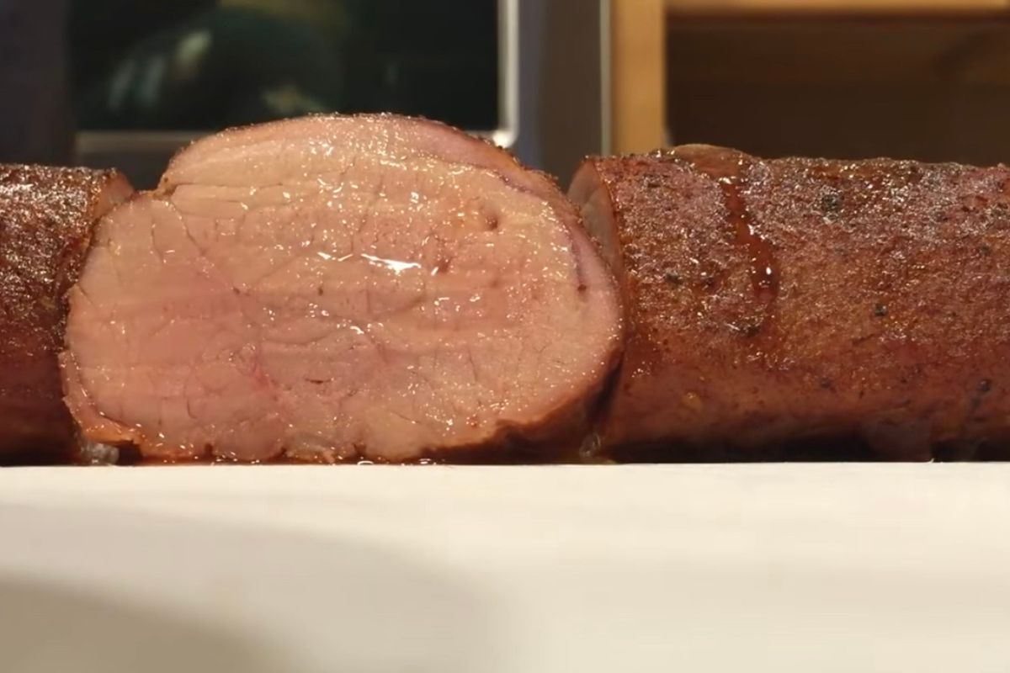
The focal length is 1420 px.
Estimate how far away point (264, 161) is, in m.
0.198
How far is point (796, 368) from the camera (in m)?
0.189
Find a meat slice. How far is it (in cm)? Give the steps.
Location: (339, 301)
Opposite edges: (72, 313), (614, 293)
Size in the image = √((614 − 72)² + (313 − 293)²) = 542 px
Real size ≈ 7.3 cm
Distance = focal length × real size / size in the image = 1420 × 7.3 / 542 = 19.1 cm
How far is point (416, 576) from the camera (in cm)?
15.3
